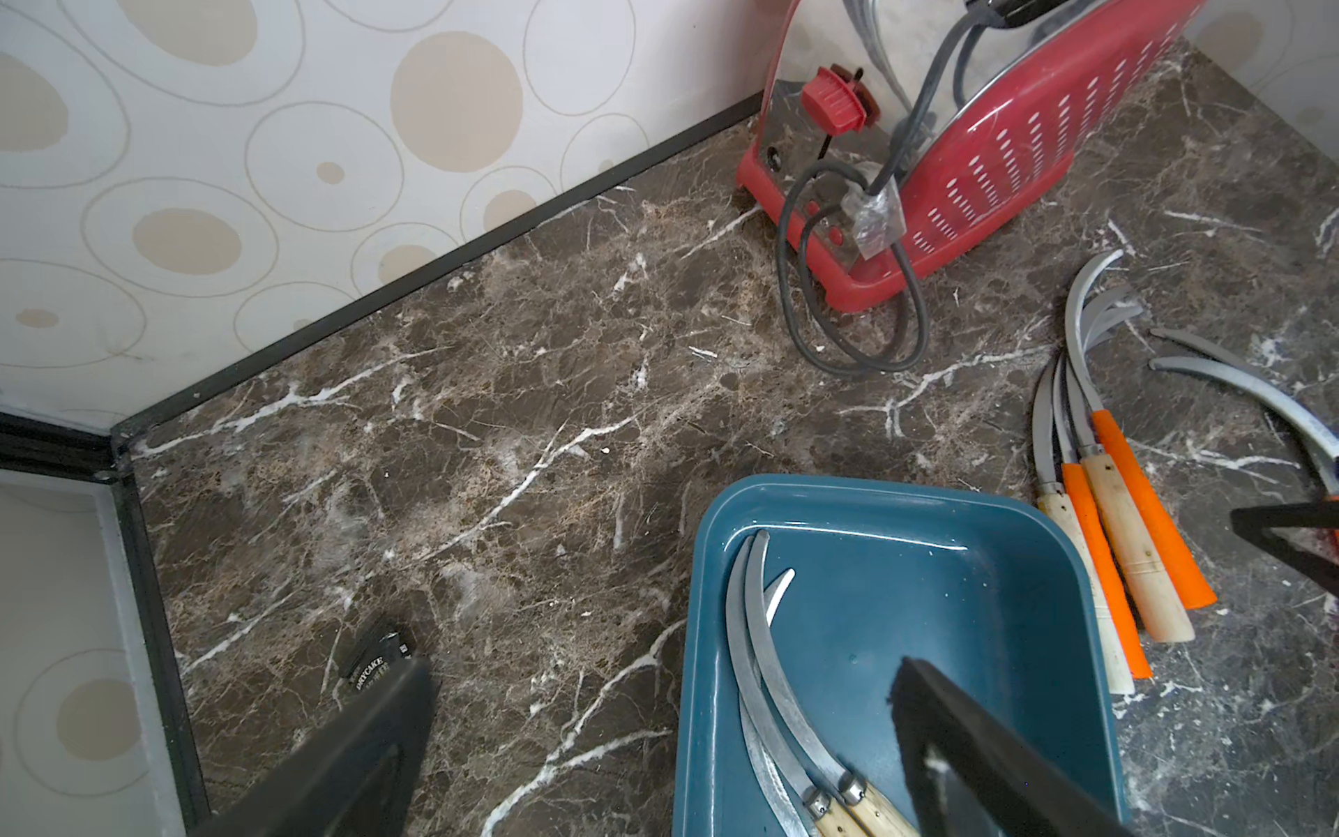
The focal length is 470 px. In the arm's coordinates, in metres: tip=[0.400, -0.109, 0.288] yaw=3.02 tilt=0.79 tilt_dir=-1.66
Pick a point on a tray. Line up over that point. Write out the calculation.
Tray: pixel (936, 573)
Where the gripper would land: (677, 610)
Gap right in the picture ≈ 0.200 m
Gap up in the picture ≈ 0.023 m
Picture right, in the arm's axes = (cos(yaw), sin(yaw)) = (cos(3.02), sin(3.02)) = (-0.993, 0.121)
Picture up, in the arm's axes = (-sin(yaw), cos(yaw)) = (-0.121, -0.993)
Move = gap right · picture right + gap up · picture up = 0.200 · (-0.993, 0.121) + 0.023 · (-0.121, -0.993) = (-0.201, 0.001) m
New position = tip + move = (0.400, -0.109) + (-0.201, 0.001) = (0.199, -0.108) m
Length of the move = √((-0.201)² + 0.001²) = 0.201 m
Already lined up (within 0.02 m)? 0.201 ≥ 0.02, so no
